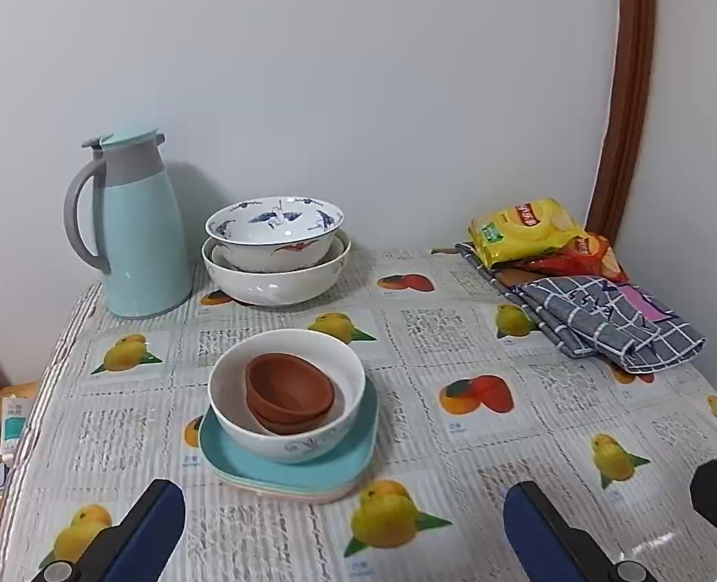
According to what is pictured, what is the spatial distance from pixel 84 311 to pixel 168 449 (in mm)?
314

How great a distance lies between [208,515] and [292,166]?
0.498 m

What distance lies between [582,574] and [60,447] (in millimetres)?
422

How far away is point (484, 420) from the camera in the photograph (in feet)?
1.247

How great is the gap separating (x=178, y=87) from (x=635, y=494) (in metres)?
0.734

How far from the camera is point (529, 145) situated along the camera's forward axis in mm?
704

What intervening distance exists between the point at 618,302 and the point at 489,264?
0.212m

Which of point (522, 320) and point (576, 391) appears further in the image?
point (522, 320)

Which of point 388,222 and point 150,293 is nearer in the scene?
point 150,293

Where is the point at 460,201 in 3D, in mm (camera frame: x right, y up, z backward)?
(180, 165, -722)

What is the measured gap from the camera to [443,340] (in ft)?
1.614

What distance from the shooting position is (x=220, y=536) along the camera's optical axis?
0.257 metres

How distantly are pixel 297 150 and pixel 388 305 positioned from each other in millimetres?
275

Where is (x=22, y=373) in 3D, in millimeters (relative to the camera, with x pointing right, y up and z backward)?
(-650, -124, -604)

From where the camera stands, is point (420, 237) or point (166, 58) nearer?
point (166, 58)

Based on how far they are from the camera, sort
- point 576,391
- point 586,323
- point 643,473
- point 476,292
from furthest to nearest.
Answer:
point 476,292
point 586,323
point 576,391
point 643,473

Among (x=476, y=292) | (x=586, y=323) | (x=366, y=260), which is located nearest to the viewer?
(x=586, y=323)

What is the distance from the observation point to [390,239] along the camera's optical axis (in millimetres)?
721

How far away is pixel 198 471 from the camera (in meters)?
0.308

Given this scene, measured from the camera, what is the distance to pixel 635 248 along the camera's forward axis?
2.424ft

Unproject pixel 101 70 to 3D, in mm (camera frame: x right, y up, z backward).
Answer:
(-350, 335, -451)

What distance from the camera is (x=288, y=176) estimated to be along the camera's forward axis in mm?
620

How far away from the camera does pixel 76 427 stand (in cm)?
32.9
